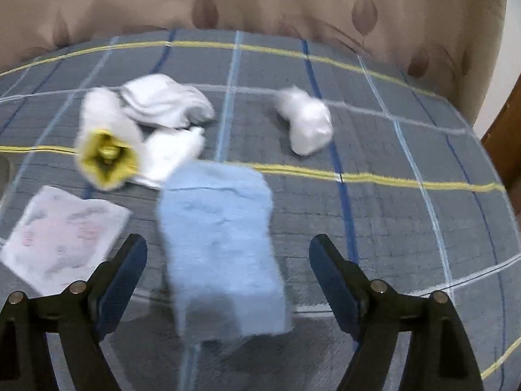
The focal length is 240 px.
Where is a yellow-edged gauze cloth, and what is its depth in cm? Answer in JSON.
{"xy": [108, 144], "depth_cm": 15.0}
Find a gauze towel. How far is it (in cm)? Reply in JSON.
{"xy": [156, 101], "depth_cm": 19.5}
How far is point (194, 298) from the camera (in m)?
0.103
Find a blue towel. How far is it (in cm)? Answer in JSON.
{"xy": [226, 283], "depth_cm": 10.9}
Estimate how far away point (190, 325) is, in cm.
9.5
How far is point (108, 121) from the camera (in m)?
0.142
